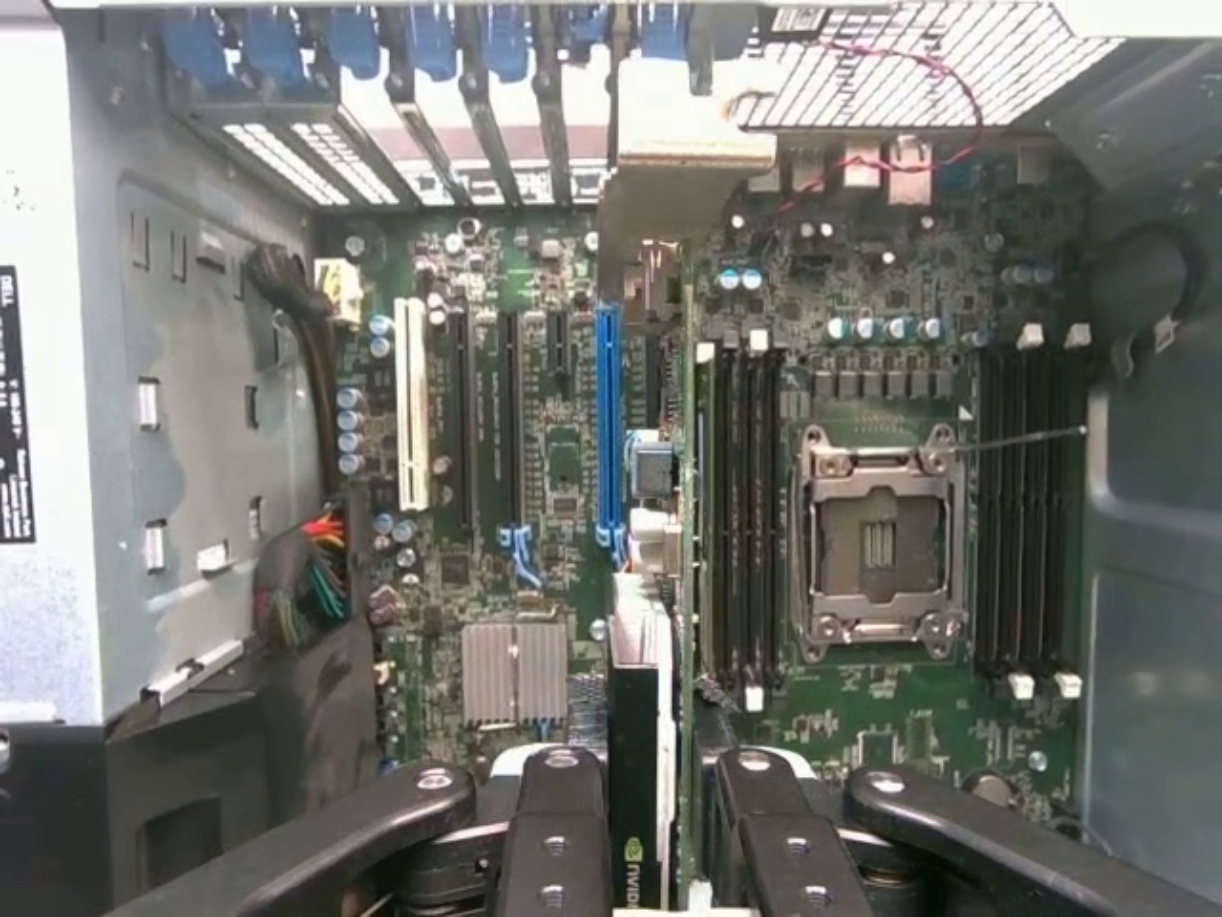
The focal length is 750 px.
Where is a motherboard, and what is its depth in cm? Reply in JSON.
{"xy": [875, 402], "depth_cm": 32.1}
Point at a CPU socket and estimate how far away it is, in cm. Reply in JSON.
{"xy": [875, 511], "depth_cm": 32.2}
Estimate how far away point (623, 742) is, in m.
0.116
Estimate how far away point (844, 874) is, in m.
0.077
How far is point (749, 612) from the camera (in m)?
0.322
